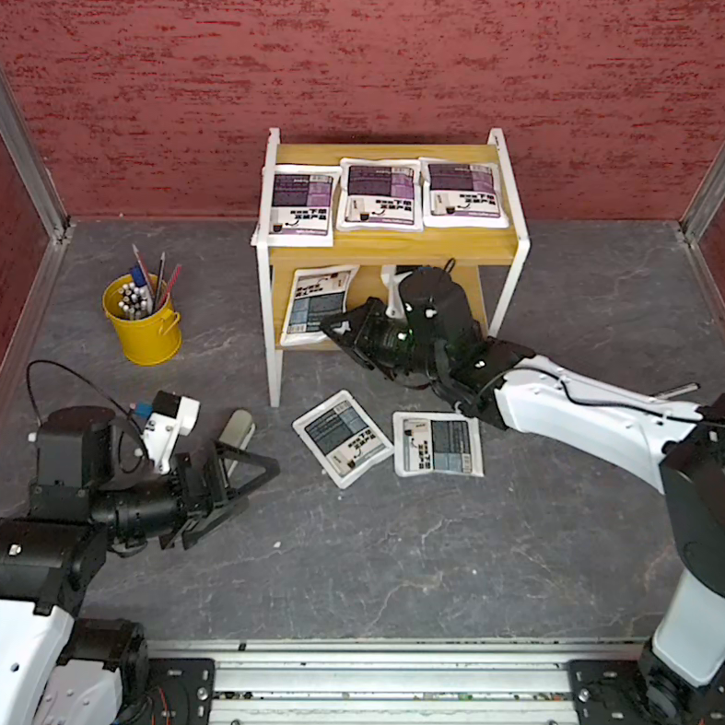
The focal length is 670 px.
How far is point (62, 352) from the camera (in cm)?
105.4
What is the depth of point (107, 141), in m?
1.14
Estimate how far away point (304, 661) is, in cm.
78.9
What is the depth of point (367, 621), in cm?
80.8
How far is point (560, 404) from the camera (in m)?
0.58
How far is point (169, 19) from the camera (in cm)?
96.4
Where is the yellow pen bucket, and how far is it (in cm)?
(156, 338), 99.7 cm
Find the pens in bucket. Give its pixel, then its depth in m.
(135, 298), 0.902 m
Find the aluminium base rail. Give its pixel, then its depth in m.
(263, 697), 0.766 m
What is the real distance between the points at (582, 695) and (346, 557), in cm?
30.7
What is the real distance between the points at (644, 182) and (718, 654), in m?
0.82
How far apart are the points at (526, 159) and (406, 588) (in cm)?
72.6
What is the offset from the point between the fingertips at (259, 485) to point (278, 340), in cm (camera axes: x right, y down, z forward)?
0.4, -14.1, 15.7
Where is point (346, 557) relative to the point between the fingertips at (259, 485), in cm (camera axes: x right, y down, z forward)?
9.2, 13.8, 15.2
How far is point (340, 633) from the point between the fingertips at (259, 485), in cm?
24.1
